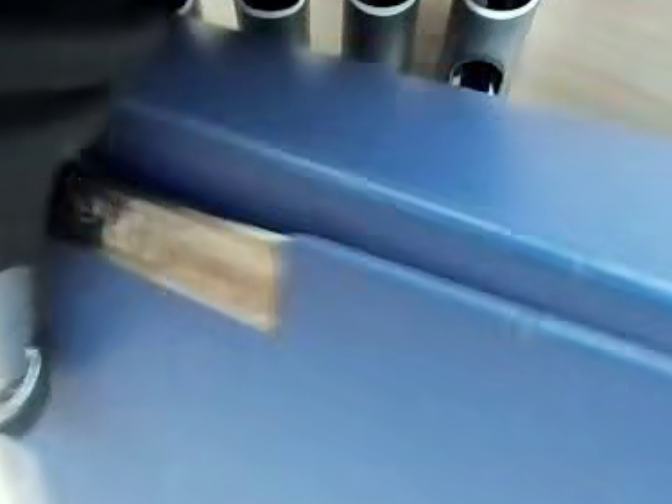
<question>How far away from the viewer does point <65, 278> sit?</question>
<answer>8.9 cm</answer>
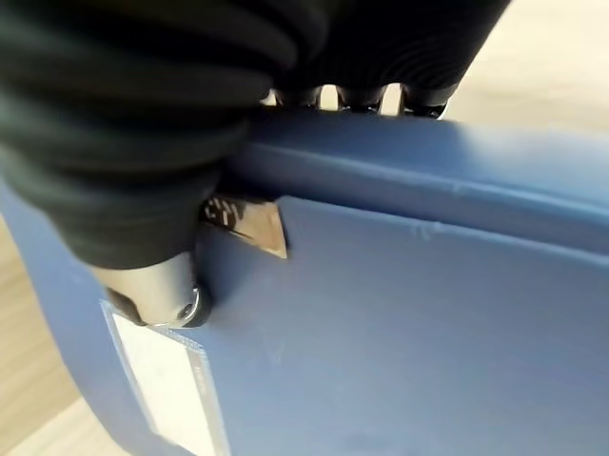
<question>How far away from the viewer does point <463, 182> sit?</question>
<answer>6.2 cm</answer>
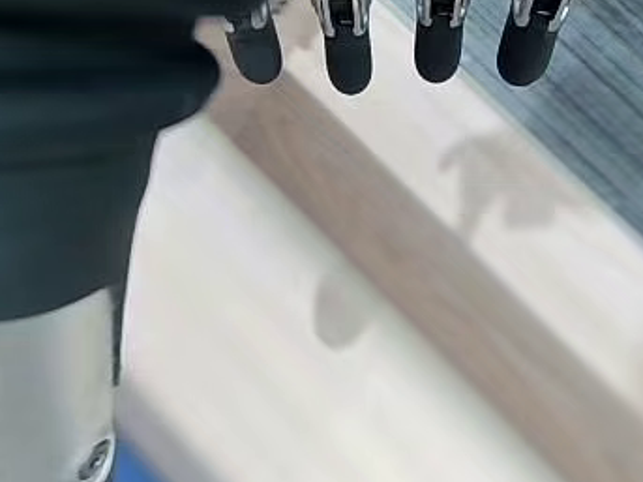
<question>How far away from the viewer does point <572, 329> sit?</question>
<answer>58.3 cm</answer>
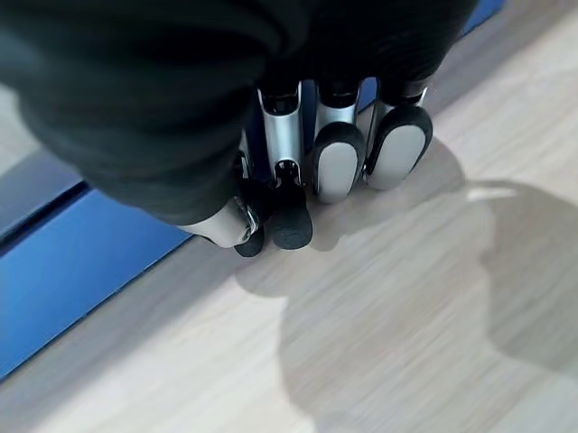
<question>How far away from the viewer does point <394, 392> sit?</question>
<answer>10.9 cm</answer>
